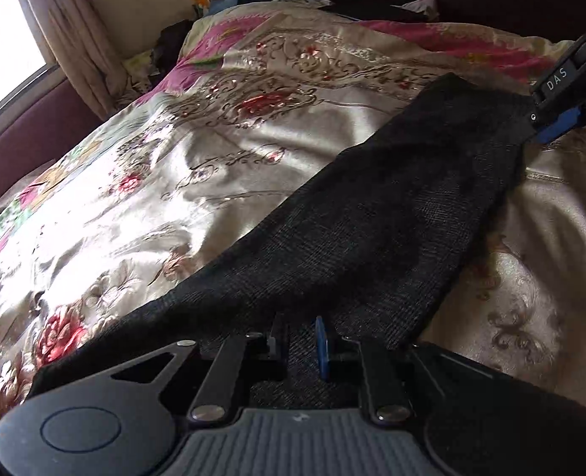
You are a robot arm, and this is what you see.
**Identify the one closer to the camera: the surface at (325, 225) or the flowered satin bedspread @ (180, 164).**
the surface at (325, 225)

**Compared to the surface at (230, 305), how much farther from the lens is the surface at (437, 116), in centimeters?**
about 9.9cm

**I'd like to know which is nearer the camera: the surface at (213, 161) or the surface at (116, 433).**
the surface at (116, 433)

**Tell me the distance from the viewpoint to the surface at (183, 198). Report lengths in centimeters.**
about 36.9cm

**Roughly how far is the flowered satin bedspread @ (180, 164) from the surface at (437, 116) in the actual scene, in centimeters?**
about 35.7cm

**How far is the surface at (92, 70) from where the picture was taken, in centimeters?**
about 144.0cm

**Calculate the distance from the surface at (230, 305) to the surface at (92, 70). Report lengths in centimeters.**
about 203.1cm

